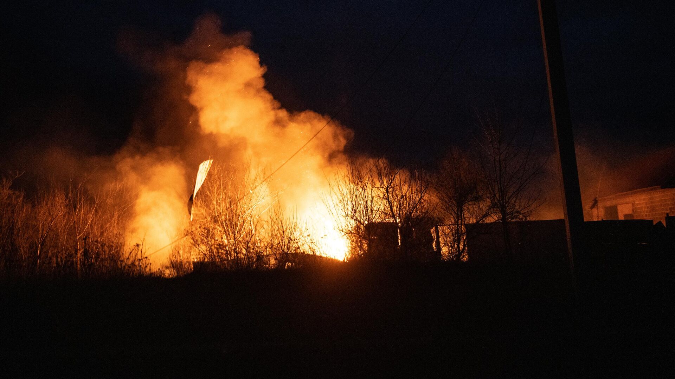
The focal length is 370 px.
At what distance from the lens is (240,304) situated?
697cm

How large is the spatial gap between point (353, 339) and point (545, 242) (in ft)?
46.9

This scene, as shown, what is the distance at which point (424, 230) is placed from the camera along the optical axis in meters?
10.8

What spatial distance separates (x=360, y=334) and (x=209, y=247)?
271 inches

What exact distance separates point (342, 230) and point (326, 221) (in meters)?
1.09

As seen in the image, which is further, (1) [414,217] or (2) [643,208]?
(2) [643,208]

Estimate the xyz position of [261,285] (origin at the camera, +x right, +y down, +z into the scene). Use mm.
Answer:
(-1682, 2107, 8164)

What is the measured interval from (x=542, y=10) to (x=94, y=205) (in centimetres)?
1478

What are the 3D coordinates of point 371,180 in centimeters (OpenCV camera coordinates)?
(99, -26, 1095)

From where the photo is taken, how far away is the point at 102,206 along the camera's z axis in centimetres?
1382

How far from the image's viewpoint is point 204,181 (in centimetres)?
1364

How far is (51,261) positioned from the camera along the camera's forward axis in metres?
10.4

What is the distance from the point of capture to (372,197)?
10750 mm

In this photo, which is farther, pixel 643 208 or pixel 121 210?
pixel 643 208

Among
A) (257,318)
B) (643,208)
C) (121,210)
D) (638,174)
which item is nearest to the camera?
(257,318)

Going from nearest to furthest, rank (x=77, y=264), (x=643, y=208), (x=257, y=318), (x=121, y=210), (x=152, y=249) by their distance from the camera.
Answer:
(x=257, y=318) < (x=77, y=264) < (x=121, y=210) < (x=152, y=249) < (x=643, y=208)

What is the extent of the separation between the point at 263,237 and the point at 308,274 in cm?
273

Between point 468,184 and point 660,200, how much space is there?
45.7ft

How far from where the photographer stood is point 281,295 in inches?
293

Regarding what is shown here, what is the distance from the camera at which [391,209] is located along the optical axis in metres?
10.7

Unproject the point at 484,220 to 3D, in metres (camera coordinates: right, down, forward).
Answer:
(4.60, 0.96, 11.60)

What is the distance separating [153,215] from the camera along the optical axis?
1858 cm

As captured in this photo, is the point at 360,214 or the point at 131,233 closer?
the point at 360,214
